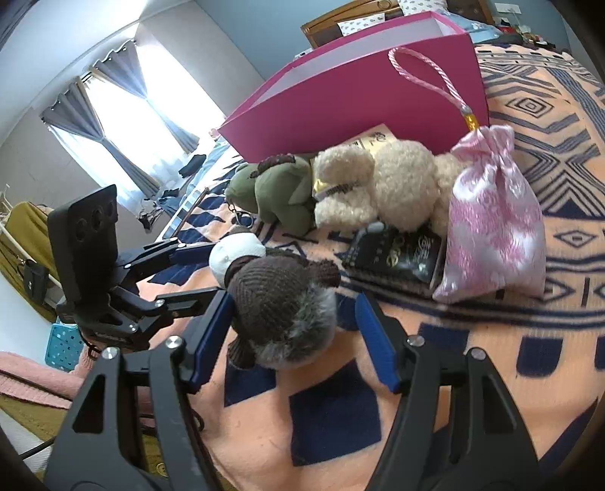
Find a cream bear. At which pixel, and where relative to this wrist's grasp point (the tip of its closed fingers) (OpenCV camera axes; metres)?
(401, 185), offset (0.056, -0.064, -0.016)

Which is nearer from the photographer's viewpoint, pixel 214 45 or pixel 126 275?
pixel 126 275

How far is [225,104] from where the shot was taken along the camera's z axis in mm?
2240

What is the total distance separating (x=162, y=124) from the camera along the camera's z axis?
2016 mm

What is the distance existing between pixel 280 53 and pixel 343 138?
8.857 feet

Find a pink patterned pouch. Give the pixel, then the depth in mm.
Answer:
[491,234], 74 mm

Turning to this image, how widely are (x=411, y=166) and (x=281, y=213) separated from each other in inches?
5.03

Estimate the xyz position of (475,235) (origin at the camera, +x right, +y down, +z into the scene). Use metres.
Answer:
(0.081, -0.001, 0.080)

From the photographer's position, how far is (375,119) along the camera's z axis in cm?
16.1

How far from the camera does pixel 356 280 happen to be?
0.516ft

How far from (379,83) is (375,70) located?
11 millimetres

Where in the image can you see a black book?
(401,257)

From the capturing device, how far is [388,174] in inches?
4.58

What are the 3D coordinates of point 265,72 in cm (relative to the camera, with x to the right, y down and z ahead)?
(-34.5, -204.3, 234.6)

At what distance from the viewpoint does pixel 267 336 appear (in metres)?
0.10

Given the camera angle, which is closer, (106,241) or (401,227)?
(401,227)

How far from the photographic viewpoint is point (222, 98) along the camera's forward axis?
220.4 centimetres

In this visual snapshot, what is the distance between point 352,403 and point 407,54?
0.21m

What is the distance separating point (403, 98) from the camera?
13.2 centimetres

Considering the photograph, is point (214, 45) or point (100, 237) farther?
point (214, 45)
